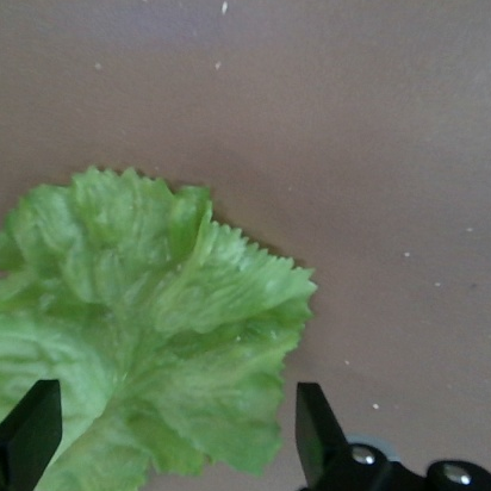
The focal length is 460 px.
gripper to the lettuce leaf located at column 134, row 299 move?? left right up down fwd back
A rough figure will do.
Left by 2 centimeters, up by 4 centimeters and back by 0 centimeters
